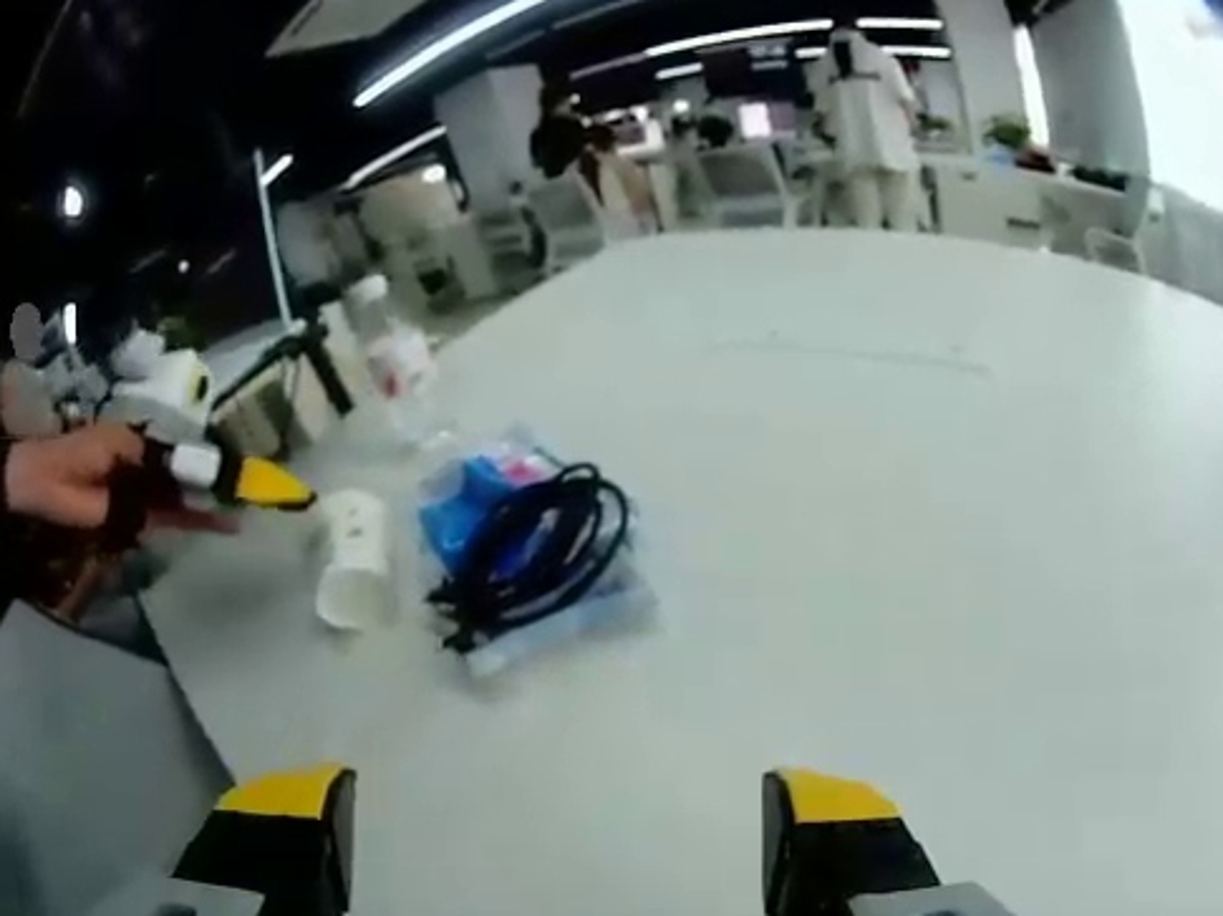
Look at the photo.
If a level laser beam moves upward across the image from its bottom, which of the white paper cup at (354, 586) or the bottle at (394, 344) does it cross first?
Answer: the white paper cup
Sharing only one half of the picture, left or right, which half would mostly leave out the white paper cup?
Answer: right
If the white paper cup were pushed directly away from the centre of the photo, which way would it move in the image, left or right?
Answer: left
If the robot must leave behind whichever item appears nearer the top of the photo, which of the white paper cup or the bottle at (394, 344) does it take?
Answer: the white paper cup
